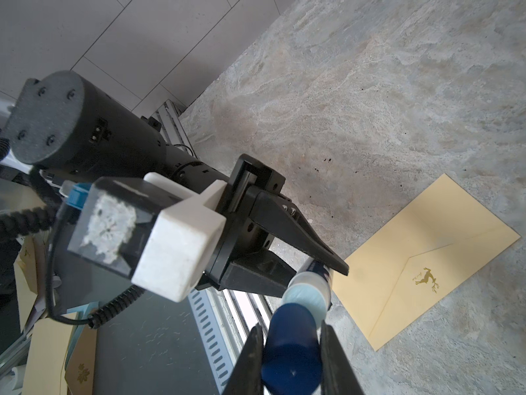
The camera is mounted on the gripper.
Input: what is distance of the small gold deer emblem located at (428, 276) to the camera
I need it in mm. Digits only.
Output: 290
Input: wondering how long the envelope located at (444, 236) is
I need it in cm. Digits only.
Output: 22.0
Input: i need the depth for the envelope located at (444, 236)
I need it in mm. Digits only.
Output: 294
